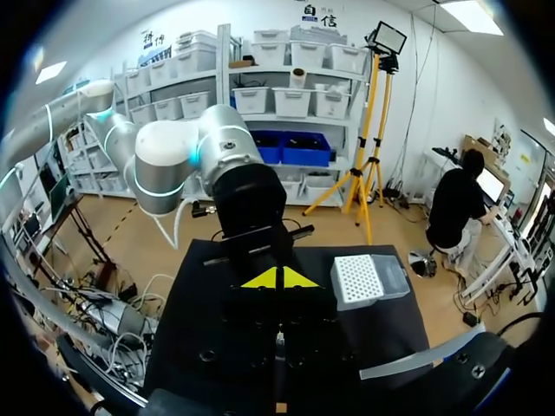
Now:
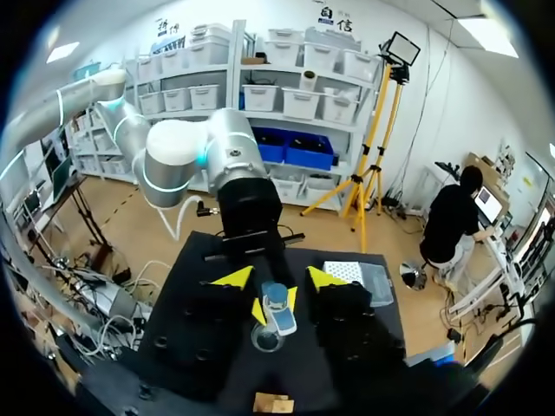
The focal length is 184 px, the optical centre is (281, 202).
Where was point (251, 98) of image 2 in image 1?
[242, 101]
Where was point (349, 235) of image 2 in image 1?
[354, 229]
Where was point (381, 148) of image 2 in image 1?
[378, 139]
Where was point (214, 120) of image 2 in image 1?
[205, 117]
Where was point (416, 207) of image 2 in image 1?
[418, 195]
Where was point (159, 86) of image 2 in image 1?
[149, 98]
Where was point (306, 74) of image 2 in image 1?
[295, 71]
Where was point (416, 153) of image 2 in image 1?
[412, 141]
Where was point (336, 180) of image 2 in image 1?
[336, 176]
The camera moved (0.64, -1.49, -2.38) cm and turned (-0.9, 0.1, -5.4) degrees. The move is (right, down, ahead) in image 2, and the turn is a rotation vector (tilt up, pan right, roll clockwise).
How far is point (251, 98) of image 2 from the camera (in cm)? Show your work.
In image 1: (242, 101)
Lens distortion: too large to triangulate
Depth by eye ≈ 132.4 cm
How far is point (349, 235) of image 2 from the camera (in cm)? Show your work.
In image 1: (354, 229)
Lens distortion: too large to triangulate
Depth by eye ≈ 173.9 cm
